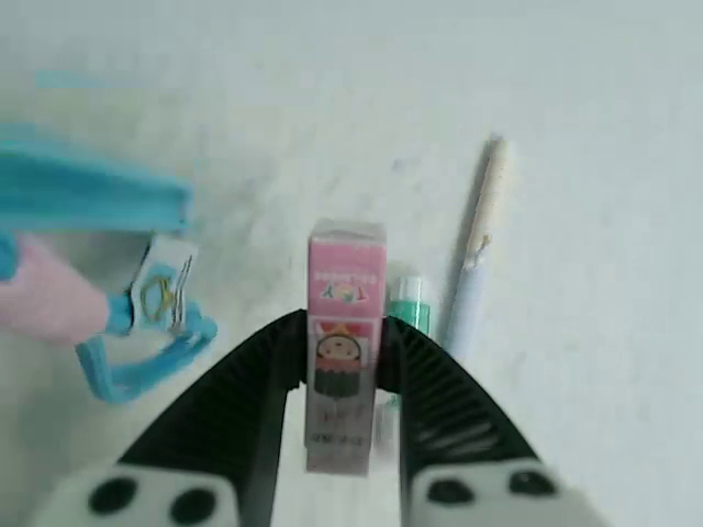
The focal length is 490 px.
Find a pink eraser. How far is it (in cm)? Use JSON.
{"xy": [347, 275], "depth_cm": 12.1}
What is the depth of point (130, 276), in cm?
24.9
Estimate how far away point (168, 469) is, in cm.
8.1
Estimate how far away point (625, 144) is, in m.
0.30
